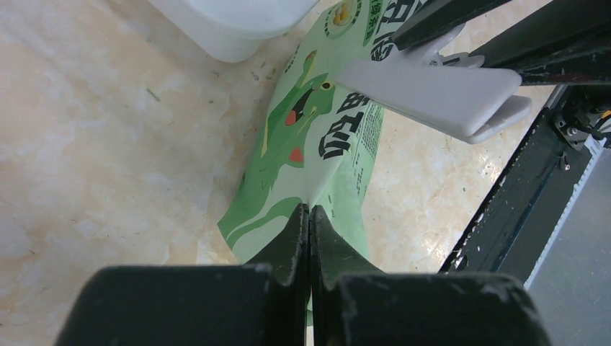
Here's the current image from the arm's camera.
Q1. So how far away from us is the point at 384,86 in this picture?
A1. Roughly 137 mm from the viewpoint.

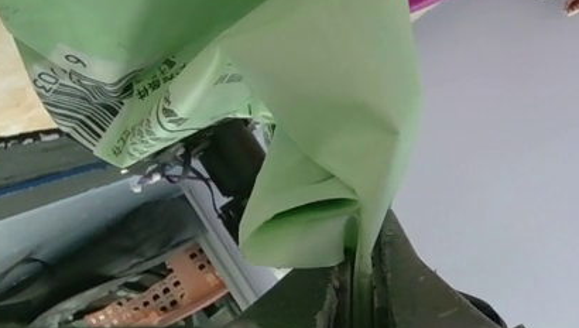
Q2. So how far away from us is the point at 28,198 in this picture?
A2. Roughly 455 mm from the viewpoint.

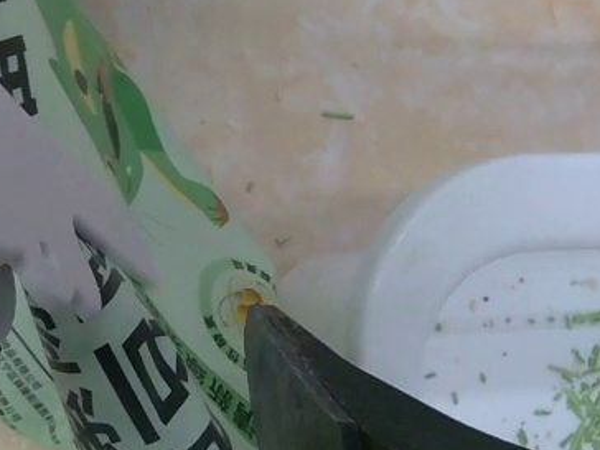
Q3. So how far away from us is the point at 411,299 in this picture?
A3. Roughly 165 mm from the viewpoint.

